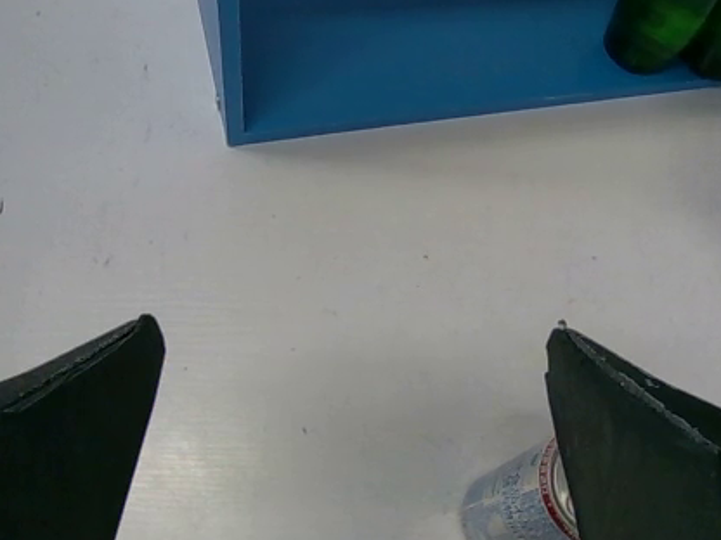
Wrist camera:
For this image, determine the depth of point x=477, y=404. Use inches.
16.6 inches from the camera.
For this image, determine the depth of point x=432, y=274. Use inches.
18.1 inches from the camera.
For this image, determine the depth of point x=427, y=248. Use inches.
18.4 inches from the camera.
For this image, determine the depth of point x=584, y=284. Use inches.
18.5 inches from the camera.
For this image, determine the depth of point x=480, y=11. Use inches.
22.1 inches from the camera.
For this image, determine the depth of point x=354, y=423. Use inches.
16.1 inches from the camera.
